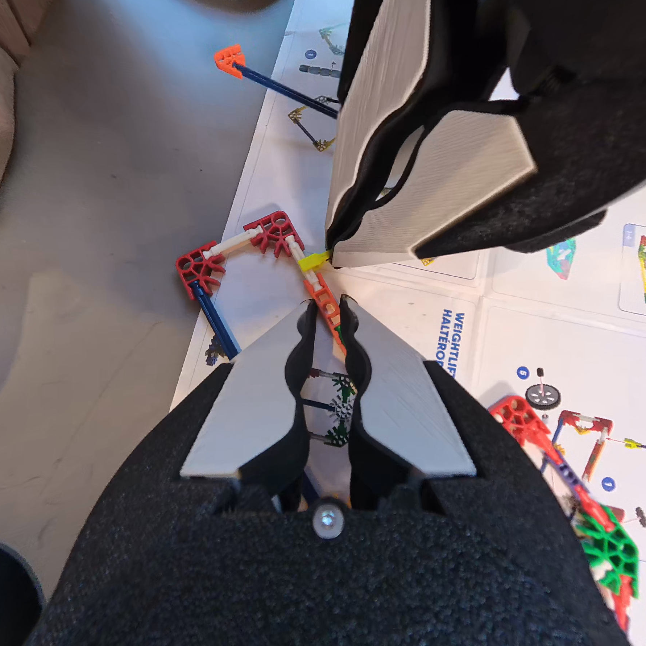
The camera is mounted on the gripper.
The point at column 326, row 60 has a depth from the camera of 18.4 centimeters.
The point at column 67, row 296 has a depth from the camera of 15.9 centimeters.
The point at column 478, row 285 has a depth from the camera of 15.6 centimeters.
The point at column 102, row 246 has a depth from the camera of 16.4 centimeters.
